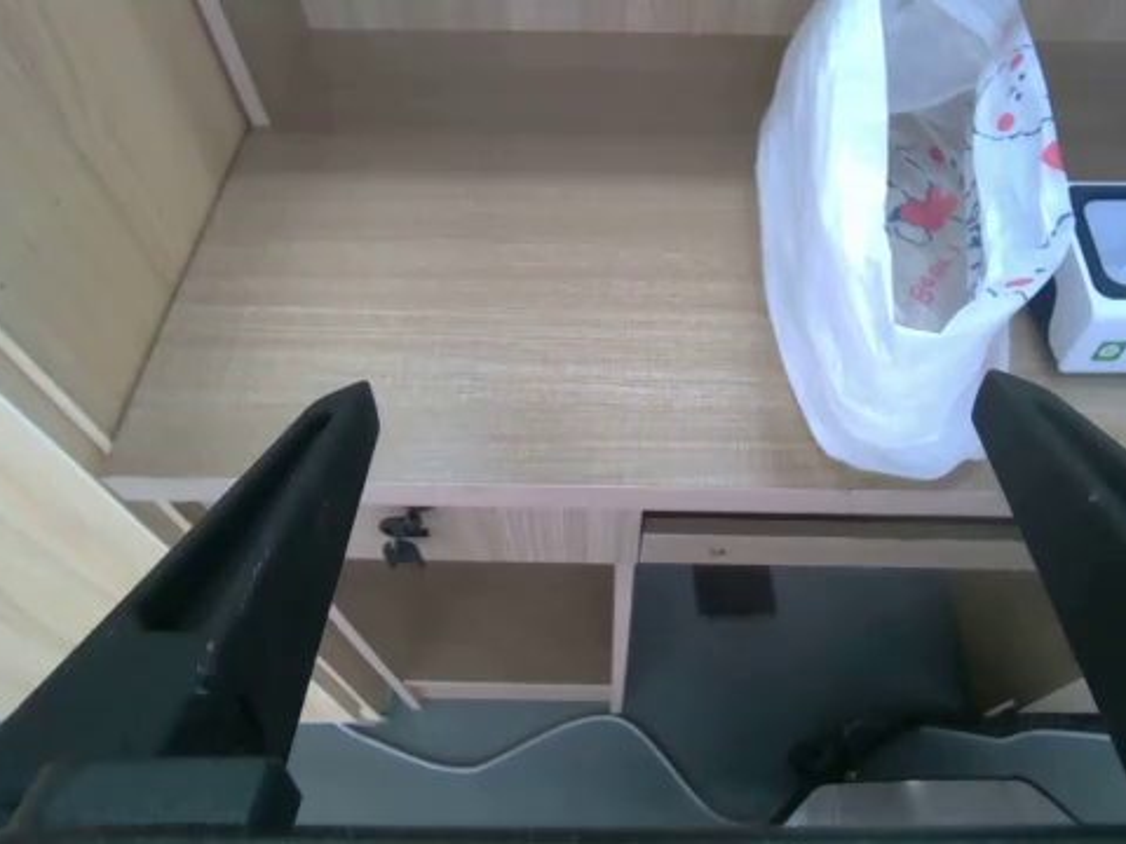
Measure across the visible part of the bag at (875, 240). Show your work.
Actual size ≈ 16.4 cm
Opposite edges: (763, 240), (1070, 240)
Size in the image = 1070 - 763 = 307 px
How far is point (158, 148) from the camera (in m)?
0.47
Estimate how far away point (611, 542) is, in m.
0.51
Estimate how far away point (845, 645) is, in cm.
104.3
